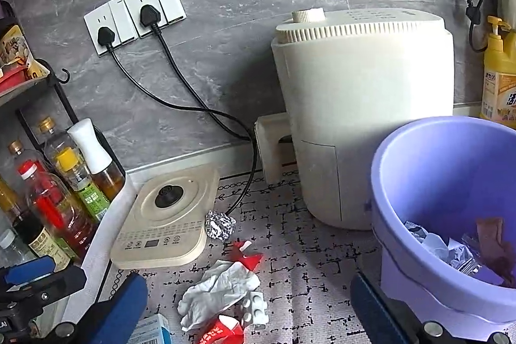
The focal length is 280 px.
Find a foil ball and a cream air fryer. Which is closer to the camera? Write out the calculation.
Foil ball: pixel (219, 225), depth ≈ 38.2 cm
Cream air fryer: pixel (363, 105), depth ≈ 22.7 cm
Comparison: 22.7 < 38.2
Closer: cream air fryer
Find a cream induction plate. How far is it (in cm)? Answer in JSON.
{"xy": [166, 221], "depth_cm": 43.5}
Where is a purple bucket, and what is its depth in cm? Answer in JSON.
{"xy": [479, 212], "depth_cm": 22.4}
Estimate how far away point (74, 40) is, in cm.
38.0
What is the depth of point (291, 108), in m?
0.28
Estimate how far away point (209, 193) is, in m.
0.46
